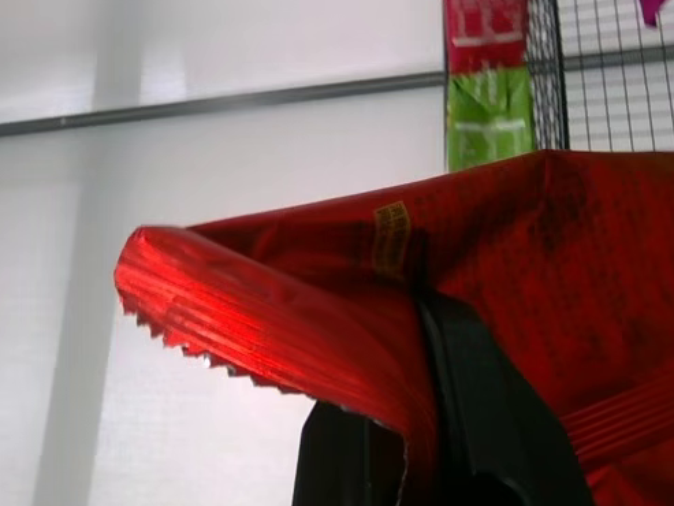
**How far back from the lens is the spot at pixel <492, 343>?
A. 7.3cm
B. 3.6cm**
A. 7.3cm

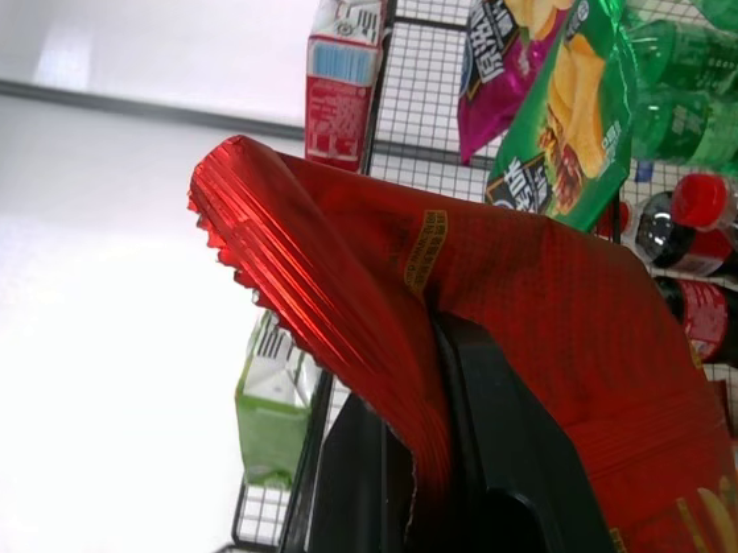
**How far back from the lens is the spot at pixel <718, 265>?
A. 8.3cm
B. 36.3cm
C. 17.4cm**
B. 36.3cm

